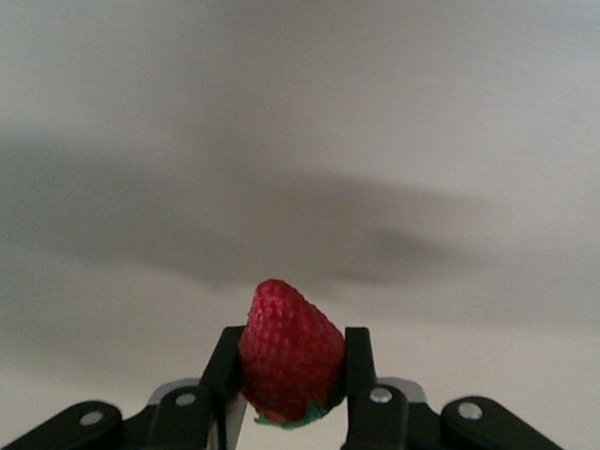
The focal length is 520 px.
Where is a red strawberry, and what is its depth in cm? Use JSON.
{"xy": [292, 347], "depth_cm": 13.9}
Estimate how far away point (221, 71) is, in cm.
16.2
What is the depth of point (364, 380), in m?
0.126
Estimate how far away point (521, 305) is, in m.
0.190
